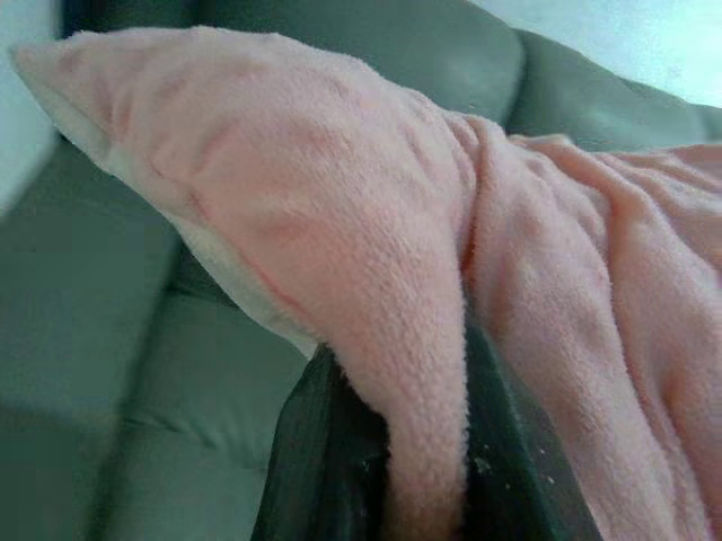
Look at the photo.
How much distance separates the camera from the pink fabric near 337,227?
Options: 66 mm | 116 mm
66 mm
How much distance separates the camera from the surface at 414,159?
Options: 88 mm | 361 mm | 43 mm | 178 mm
88 mm
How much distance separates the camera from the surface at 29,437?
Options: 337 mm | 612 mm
337 mm
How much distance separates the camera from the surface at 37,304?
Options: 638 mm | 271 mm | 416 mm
416 mm
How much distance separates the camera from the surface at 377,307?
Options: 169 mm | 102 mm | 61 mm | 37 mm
61 mm
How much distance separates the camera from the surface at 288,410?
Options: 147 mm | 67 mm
67 mm
